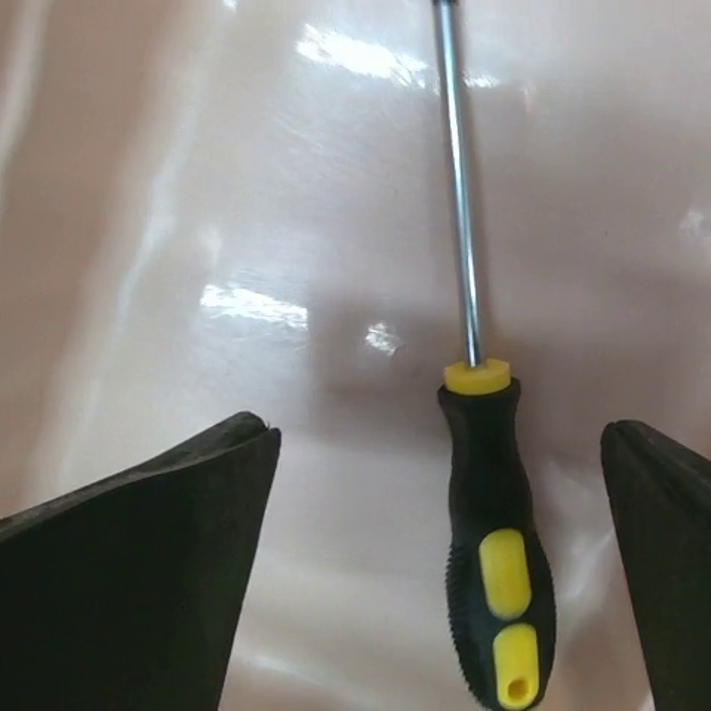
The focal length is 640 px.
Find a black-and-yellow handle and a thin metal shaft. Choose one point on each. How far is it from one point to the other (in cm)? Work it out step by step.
Black-and-yellow handle: at (498, 584), depth ~ 16.4 cm
Thin metal shaft: at (455, 134), depth ~ 15.6 cm
Gap in the image plane ~ 11.3 cm
Depth gap = 16.4 - 15.6 = 0.8 cm
Total distance = sqrt(gap in the image plane**2 + depth gap**2) = sqrt(11.3**2 + 0.8**2) = 11.3 cm
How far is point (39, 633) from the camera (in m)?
0.063
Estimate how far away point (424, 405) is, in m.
0.182
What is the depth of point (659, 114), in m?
0.155
